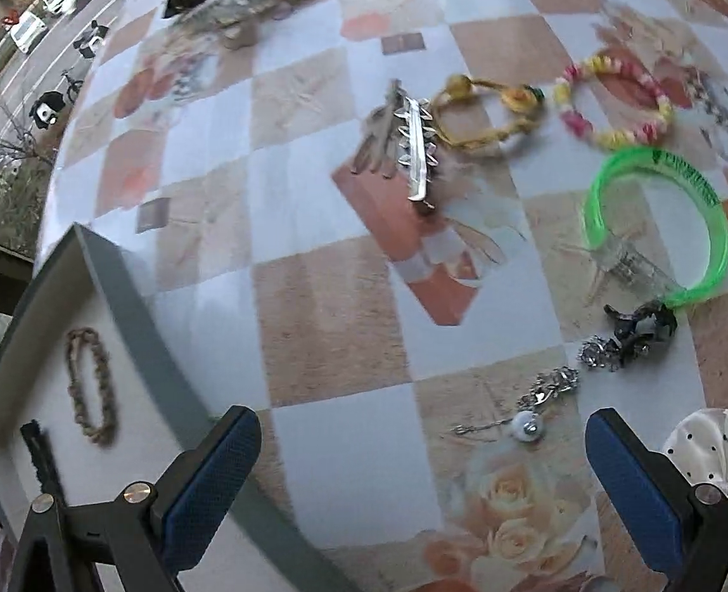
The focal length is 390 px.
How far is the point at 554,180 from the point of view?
6.29 inches

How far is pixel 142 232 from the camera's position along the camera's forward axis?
0.205 metres

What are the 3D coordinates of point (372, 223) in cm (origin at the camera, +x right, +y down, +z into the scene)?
(0.4, -3.3, 17.4)

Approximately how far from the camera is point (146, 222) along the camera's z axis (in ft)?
0.676

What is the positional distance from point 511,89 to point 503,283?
101 millimetres

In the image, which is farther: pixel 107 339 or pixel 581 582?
pixel 107 339

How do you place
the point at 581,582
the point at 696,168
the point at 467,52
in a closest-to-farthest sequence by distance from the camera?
the point at 581,582, the point at 696,168, the point at 467,52

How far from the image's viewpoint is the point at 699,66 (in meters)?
0.153

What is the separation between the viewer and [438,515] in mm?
139

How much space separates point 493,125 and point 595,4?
0.498 ft

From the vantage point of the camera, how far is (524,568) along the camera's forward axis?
0.125m

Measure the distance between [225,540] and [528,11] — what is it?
346 millimetres

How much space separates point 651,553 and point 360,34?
0.278 meters

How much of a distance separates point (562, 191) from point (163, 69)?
301mm

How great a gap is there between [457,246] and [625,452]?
110 mm

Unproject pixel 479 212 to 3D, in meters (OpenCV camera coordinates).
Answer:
(0.050, -0.037, 0.164)

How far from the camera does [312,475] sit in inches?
6.08

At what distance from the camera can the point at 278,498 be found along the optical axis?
0.155 meters

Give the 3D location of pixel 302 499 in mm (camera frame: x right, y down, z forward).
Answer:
(-29, 88, 153)

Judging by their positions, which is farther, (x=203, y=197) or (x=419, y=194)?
(x=203, y=197)

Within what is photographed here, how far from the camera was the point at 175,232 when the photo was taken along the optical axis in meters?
0.199

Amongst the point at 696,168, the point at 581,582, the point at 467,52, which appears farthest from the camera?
the point at 467,52
